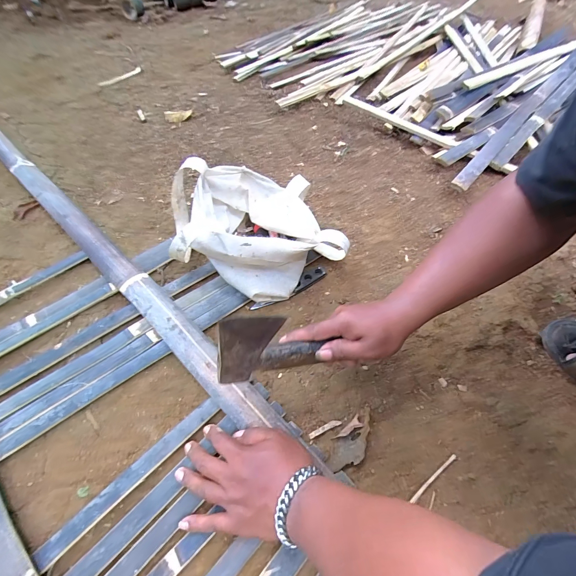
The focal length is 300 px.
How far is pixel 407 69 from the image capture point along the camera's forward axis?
1.058 m

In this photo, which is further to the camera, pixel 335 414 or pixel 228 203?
pixel 228 203

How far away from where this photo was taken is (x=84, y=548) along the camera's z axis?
33.9cm

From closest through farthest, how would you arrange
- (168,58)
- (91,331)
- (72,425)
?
(72,425) → (91,331) → (168,58)

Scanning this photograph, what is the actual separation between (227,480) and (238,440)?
4.5 centimetres

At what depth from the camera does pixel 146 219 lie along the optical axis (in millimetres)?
652

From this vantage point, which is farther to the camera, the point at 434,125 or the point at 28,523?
the point at 434,125

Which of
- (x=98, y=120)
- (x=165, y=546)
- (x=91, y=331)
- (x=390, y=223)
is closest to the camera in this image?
(x=165, y=546)

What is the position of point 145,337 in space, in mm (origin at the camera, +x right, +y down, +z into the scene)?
(-227, 79, 476)

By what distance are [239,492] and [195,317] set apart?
0.883ft

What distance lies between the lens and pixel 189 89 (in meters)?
1.030

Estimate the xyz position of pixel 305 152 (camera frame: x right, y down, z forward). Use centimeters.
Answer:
(4.6, -35.7, 78.9)

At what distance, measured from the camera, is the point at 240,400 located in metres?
0.410

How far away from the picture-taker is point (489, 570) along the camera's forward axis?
0.471ft

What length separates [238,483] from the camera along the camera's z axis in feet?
1.072

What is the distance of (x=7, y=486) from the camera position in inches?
14.58

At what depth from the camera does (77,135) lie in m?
0.853

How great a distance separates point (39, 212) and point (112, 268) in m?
0.310

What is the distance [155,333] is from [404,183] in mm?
644

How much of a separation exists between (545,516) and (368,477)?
0.212m

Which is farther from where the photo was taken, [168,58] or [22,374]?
[168,58]

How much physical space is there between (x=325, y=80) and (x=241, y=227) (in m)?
0.702

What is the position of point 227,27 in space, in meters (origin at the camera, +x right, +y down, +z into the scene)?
(-0.298, -1.276, 1.463)
